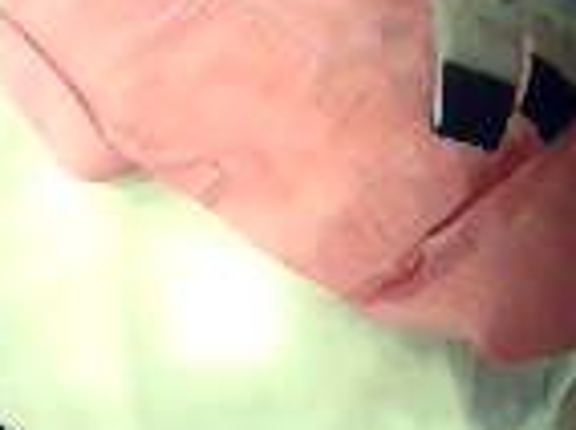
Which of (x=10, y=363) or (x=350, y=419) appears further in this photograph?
(x=10, y=363)

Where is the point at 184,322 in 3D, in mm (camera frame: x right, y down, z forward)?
(-53, 58, 153)

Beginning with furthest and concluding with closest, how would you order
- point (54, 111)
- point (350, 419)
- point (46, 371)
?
point (46, 371), point (350, 419), point (54, 111)

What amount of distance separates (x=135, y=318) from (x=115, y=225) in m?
0.059

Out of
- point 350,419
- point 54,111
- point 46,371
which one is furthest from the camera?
point 46,371

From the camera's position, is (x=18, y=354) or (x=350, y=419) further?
(x=18, y=354)

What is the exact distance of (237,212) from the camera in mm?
123

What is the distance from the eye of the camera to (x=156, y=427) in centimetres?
15.9

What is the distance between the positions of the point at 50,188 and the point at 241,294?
0.471 ft

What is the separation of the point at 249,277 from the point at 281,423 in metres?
0.085

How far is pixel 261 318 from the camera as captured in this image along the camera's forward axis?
5.85 inches

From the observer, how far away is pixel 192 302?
152 millimetres

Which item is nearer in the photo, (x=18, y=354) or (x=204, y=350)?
(x=204, y=350)

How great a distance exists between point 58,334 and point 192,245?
13.7 centimetres

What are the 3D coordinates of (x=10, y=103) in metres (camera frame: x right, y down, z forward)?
(-0.187, -0.101, 0.162)

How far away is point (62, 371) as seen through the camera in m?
0.168

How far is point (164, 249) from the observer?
0.153 m

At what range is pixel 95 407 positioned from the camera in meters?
0.165

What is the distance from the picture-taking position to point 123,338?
0.520 feet

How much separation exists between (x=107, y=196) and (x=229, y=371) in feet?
0.403

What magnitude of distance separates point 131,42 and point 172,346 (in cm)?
15.9

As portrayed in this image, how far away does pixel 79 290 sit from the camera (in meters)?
0.161

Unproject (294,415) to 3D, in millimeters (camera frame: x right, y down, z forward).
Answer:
(12, 104, 148)
